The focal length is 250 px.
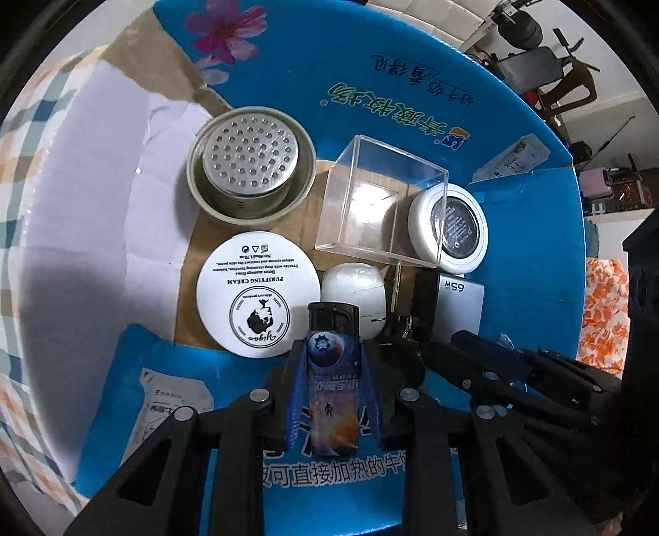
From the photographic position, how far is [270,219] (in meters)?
0.123

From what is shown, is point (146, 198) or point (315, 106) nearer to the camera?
point (146, 198)

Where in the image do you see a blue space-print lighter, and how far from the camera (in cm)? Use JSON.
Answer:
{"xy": [333, 396], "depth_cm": 10.6}

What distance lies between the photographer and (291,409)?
0.254ft

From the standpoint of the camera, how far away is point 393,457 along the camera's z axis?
116 millimetres

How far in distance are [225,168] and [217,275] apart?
0.054 metres

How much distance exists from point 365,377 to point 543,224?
7.82 inches

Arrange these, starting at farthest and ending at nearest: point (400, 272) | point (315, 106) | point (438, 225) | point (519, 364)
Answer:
1. point (400, 272)
2. point (438, 225)
3. point (315, 106)
4. point (519, 364)

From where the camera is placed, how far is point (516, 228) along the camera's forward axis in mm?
177

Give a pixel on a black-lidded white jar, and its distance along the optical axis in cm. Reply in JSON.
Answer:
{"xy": [453, 226], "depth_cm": 17.4}

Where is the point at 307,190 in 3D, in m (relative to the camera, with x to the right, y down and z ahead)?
(-0.012, -0.047, 0.127)

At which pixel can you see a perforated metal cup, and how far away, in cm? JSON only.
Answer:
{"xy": [249, 165], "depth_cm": 10.7}

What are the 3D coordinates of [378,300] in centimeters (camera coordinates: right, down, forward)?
(3.3, 1.4, 17.1)

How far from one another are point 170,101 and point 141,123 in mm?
24

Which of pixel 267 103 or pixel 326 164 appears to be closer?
pixel 267 103

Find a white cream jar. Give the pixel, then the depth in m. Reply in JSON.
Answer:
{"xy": [257, 292], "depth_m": 0.127}

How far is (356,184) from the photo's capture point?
18.3cm

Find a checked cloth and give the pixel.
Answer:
(24,144)

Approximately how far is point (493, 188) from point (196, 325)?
0.266 meters

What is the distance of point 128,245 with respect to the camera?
0.111 m

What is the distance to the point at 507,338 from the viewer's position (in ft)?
0.583

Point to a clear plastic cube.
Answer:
(379, 206)

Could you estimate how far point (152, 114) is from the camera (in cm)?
9.2
